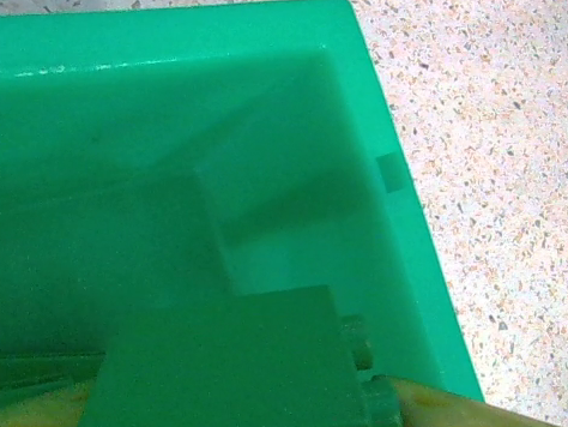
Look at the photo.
1. How much more distant than the spot at pixel (x=171, y=326) is the spot at pixel (x=396, y=14), in metres?
Looks like 0.132 m.
2. Can you estimate how far the green brick @ (x=227, y=384) is from the spot at pixel (x=396, y=14), in metres?
Looks like 0.192 m.
3. Camera-wise, the spot at pixel (x=0, y=282) or the green brick @ (x=227, y=384), which is closer?
The green brick @ (x=227, y=384).
4. Please determine how far apart the spot at pixel (x=82, y=106) and the spot at pixel (x=171, y=326) are. Report lengths in metres.
~0.044 m
5. How far is the spot at pixel (x=192, y=137) from where the picture was taken, in metres?
Estimated at 0.121 m.
6. Depth to the spot at pixel (x=78, y=398), please. Report lengths in metres.
Roughly 0.074 m.
7. How far would I have to move to get from the spot at pixel (x=192, y=137) to the spot at pixel (x=236, y=350) in a straight line, in metres?
About 0.067 m apart.
8. What's the distance from my viewpoint to the spot at pixel (x=236, y=350), in metres?
Roughly 0.072 m from the viewpoint.
